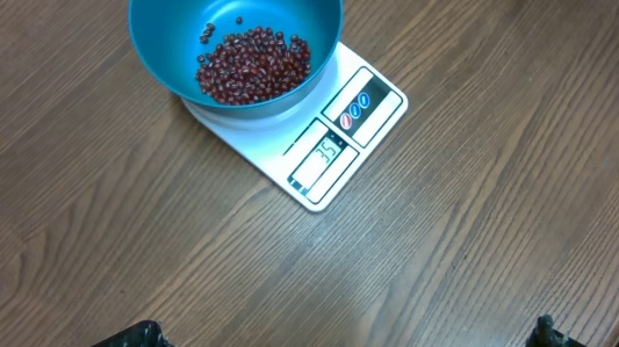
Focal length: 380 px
The straight-line distance between the gripper tips and the scale at [310, 144] is 28.7 centimetres.
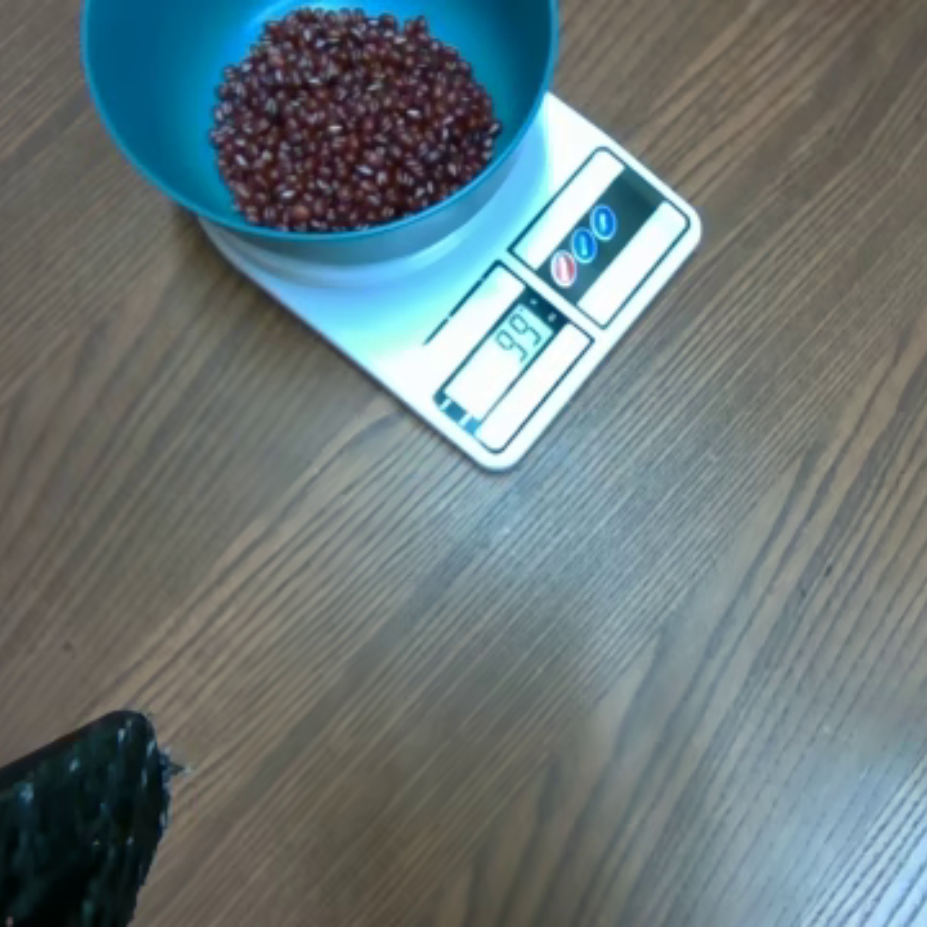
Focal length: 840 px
The straight-line distance between the gripper tips and the blue bowl at [160, 42] is 33.6 centimetres.
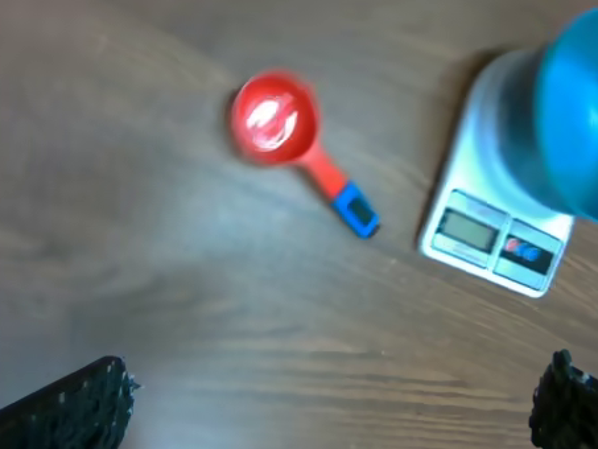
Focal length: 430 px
The straight-line distance between the gripper tips and the scoop at [273, 111] is 26.1 centimetres.
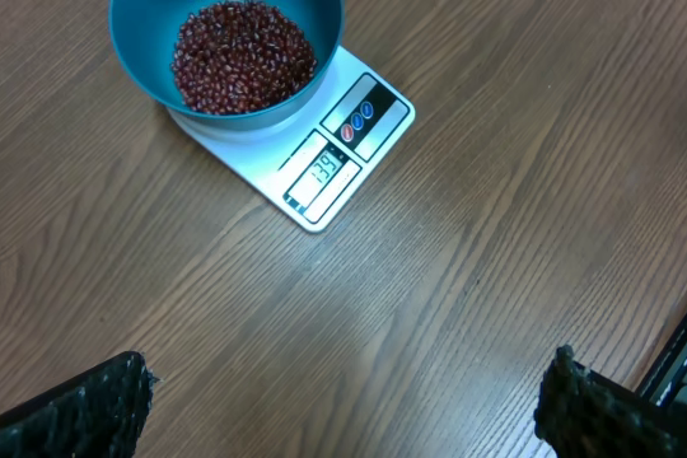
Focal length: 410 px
The straight-line distance between the gripper tips and the blue bowl at [148, 20] is 33.6 centimetres.
